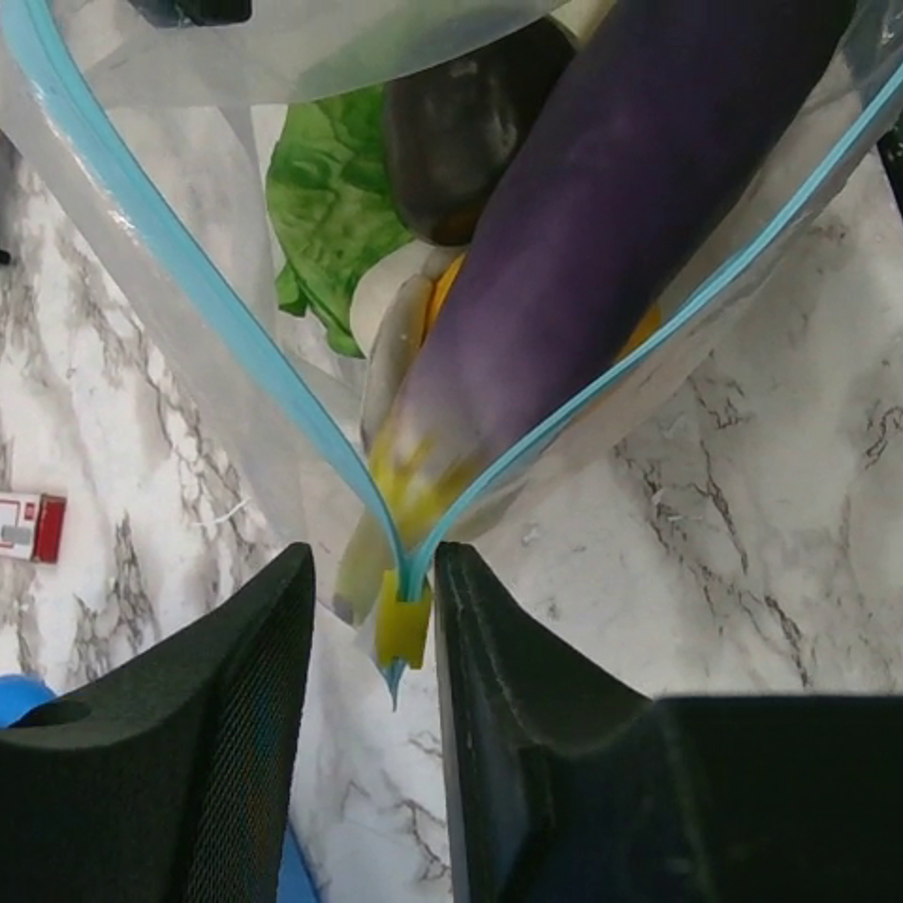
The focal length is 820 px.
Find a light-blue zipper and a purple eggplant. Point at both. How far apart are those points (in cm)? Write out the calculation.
Light-blue zipper: pixel (198, 279), depth ≈ 11.9 cm
Purple eggplant: pixel (587, 245), depth ≈ 15.7 cm
Difference in the image plane ≈ 6.7 cm
Depth difference = 15.7 - 11.9 = 3.8 cm
Total distance = sqrt(difference in the image plane^2 + depth difference^2) = sqrt(6.7^2 + 3.8^2) = 7.7 cm
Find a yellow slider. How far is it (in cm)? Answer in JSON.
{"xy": [401, 619], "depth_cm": 13.6}
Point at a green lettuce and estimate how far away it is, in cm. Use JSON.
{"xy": [332, 207], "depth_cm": 23.2}
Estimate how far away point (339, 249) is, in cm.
23.6
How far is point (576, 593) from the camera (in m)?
0.304
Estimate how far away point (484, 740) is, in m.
0.064
